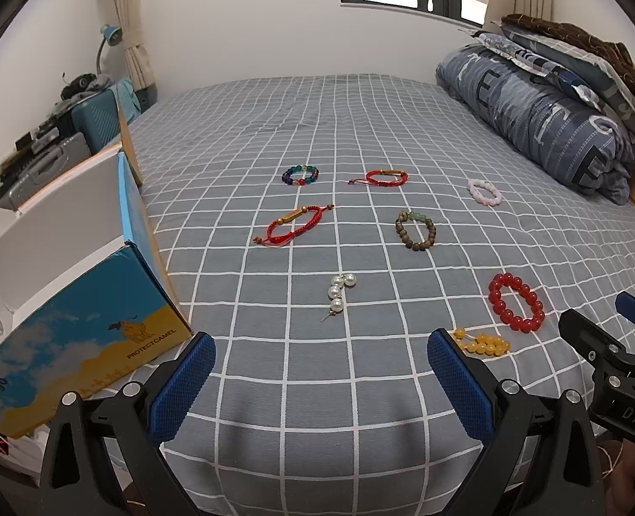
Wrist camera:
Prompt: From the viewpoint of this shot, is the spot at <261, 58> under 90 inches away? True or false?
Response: true

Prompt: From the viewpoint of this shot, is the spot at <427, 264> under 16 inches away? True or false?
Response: true

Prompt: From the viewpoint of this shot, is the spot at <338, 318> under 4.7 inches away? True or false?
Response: false

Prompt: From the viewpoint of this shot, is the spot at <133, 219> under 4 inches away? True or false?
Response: false

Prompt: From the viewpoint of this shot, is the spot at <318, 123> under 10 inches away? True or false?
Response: false

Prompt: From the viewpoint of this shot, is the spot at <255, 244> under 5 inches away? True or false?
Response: false

